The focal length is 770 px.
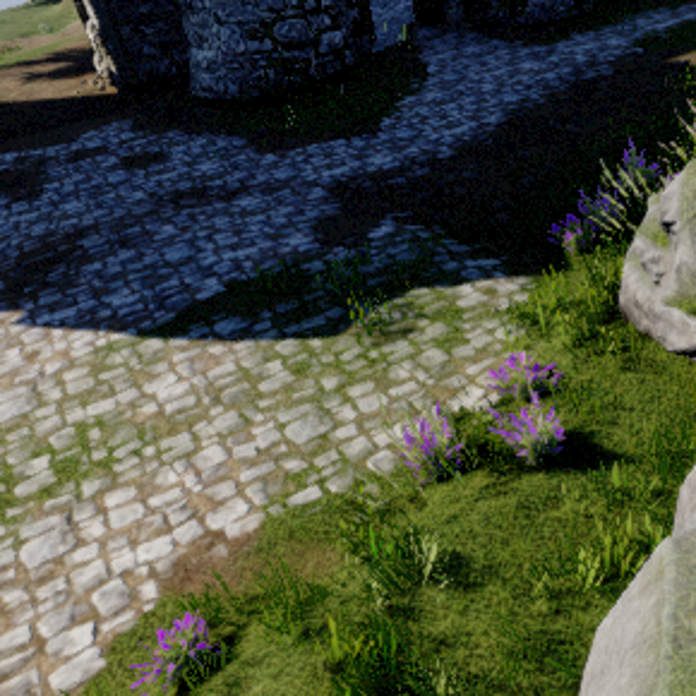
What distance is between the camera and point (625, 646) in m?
2.84

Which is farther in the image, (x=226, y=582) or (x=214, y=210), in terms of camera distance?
(x=214, y=210)

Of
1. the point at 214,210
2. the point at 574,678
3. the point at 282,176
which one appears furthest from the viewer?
the point at 282,176

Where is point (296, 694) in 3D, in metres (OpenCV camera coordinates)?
(-0.34, 2.48, 5.42)

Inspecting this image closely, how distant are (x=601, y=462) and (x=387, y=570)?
1.96 meters

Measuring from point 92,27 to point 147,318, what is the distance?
18049 millimetres

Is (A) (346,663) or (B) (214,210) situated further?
(B) (214,210)

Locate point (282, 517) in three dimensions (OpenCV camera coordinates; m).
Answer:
(-0.59, 1.68, 7.59)

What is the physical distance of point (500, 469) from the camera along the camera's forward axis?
22.6 feet

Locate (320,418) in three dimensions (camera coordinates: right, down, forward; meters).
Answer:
(-0.25, 0.83, 8.74)

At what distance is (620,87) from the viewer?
56.3 feet

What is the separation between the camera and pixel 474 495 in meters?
6.67

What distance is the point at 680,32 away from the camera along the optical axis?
19846 millimetres

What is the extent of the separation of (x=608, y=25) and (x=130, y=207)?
14.1 m

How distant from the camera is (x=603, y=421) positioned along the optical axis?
6920 millimetres

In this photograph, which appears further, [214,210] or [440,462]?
[214,210]

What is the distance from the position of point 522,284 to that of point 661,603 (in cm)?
816

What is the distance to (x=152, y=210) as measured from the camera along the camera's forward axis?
50.6ft

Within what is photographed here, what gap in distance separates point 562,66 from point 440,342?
12.3 metres

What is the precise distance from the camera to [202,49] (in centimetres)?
2162

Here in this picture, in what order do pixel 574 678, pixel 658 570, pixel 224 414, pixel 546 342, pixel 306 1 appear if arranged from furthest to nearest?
pixel 306 1, pixel 224 414, pixel 546 342, pixel 574 678, pixel 658 570

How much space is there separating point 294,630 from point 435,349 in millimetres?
4448

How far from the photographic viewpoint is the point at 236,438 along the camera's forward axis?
880 centimetres
